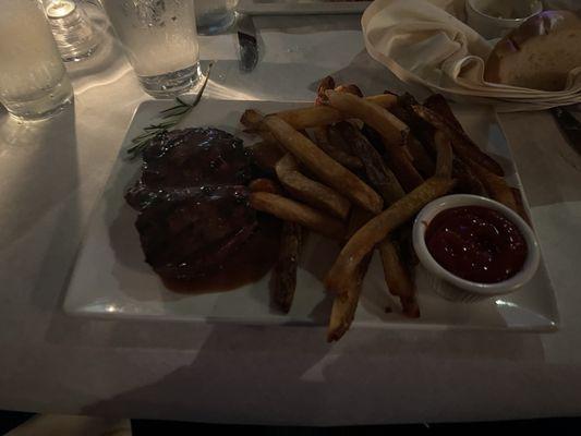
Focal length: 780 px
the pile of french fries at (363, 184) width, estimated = 161 mm
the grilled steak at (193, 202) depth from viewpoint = 488 mm
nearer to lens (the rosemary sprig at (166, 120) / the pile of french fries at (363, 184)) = the pile of french fries
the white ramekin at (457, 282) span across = 74 mm
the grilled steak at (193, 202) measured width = 81 mm
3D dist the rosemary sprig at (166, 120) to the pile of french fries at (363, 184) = 177 mm
